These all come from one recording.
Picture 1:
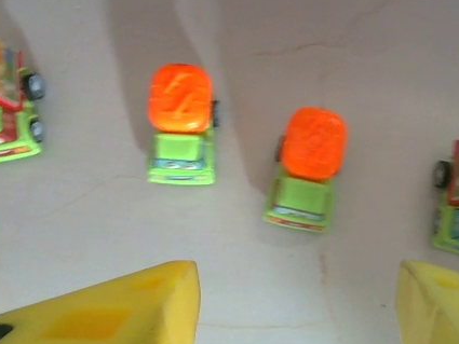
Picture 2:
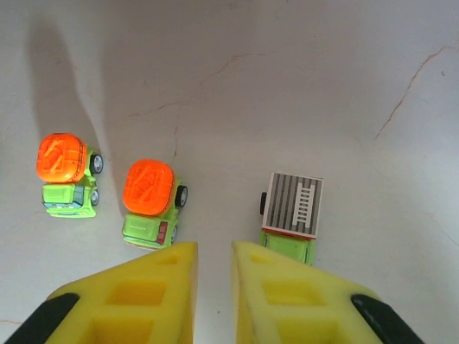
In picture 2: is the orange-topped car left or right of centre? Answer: left
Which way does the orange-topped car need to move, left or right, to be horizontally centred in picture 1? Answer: left
